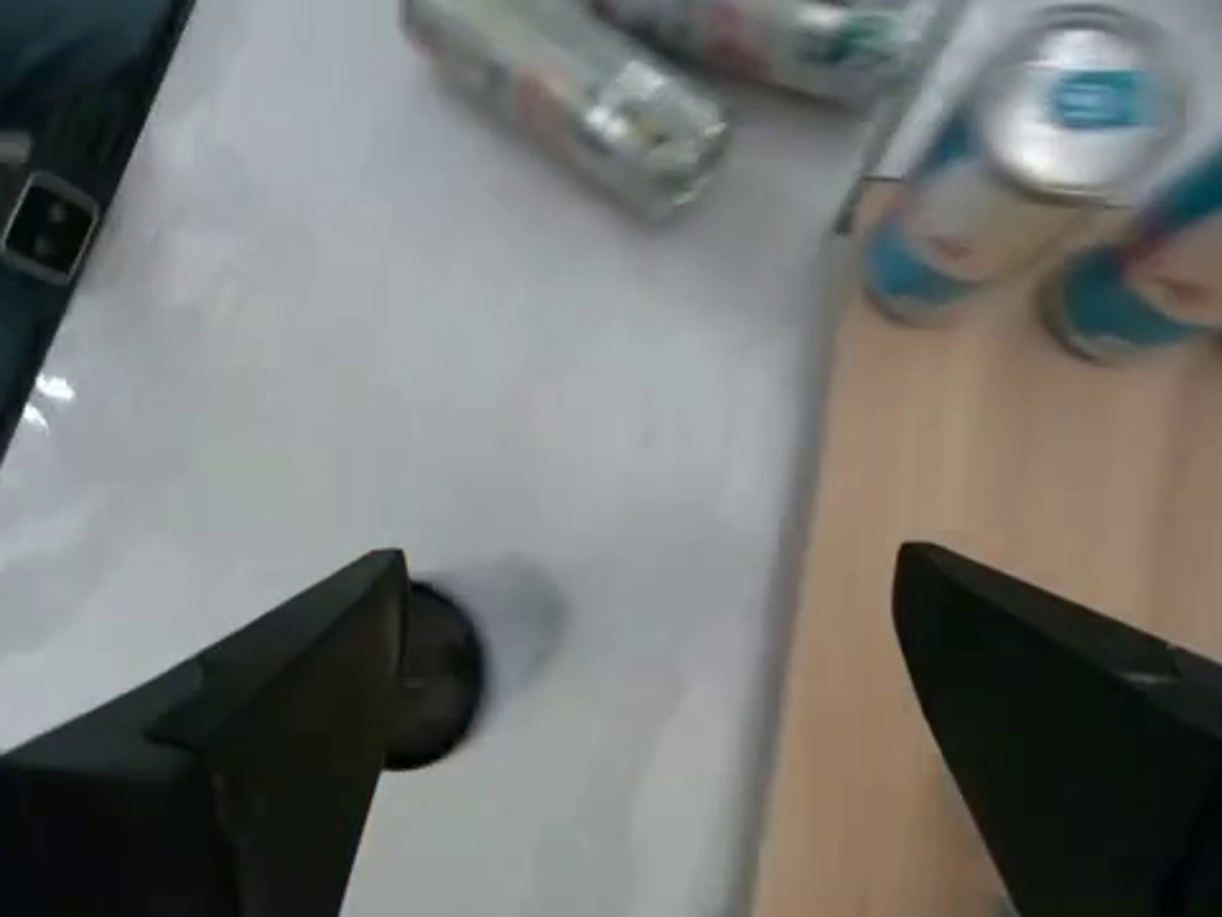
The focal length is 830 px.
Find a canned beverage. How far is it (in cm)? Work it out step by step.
Location: (1065, 123)
Opposite edges: (963, 104), (1071, 230)
Span in pixels = √((1071 − 963)² + (230 − 104)²) = 166 px
Actual span ≈ 4.5 cm
Depth = focal length × actual span / span in pixels = 830 × 4.5 / 166 = 22.5 cm
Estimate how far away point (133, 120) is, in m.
0.439
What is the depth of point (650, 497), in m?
0.390
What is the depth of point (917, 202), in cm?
26.0
